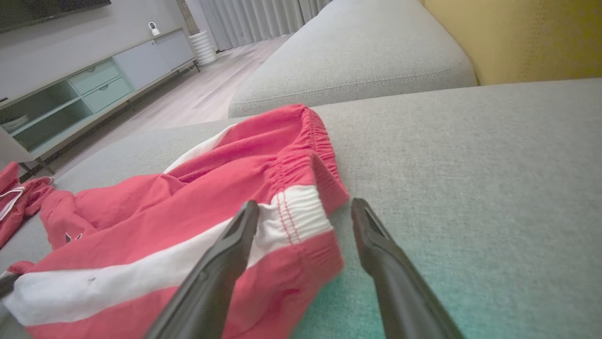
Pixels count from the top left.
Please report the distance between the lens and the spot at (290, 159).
Somewhere near 145 millimetres.
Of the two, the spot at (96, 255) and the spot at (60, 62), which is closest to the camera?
The spot at (96, 255) is closest.
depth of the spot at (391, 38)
Roughly 529 millimetres from the viewpoint.
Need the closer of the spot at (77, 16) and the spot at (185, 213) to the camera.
The spot at (185, 213) sits closer.
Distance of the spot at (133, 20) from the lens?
About 2379 millimetres from the camera.
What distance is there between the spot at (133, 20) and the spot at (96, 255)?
Around 3343 millimetres.
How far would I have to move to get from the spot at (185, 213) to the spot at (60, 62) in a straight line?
Around 2784 millimetres.
